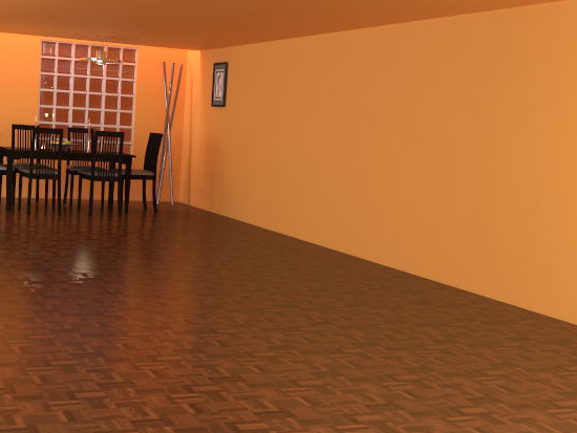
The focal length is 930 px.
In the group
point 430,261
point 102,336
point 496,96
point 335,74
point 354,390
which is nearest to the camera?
point 354,390

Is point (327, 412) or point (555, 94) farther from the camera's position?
point (555, 94)

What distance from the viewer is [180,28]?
25.8 ft

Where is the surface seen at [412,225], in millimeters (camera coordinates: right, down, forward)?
(843, 65, 6405)

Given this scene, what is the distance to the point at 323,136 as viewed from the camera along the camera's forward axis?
7.59 metres

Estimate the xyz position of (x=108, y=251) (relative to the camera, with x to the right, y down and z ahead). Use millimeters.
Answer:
(-1263, 243, 6463)

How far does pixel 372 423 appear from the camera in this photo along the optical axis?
306cm

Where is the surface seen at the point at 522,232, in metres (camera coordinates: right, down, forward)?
(1.33, 0.09, 5.40)

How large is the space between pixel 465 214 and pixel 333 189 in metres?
1.72

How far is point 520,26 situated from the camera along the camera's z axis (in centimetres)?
545

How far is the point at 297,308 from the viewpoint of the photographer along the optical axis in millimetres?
4886

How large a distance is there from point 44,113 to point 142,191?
140cm

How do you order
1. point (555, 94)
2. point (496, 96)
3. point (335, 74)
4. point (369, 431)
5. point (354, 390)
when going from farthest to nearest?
1. point (335, 74)
2. point (496, 96)
3. point (555, 94)
4. point (354, 390)
5. point (369, 431)

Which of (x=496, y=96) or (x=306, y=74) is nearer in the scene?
(x=496, y=96)

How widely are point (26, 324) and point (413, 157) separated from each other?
127 inches

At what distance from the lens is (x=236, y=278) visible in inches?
225

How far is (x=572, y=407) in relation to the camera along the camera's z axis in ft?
11.3

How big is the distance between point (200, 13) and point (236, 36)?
1613 millimetres

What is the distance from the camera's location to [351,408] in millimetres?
3199

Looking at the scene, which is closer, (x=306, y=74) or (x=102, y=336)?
(x=102, y=336)

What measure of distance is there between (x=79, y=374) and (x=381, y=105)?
399cm

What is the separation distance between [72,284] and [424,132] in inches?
102

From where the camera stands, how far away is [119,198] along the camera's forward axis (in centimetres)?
877
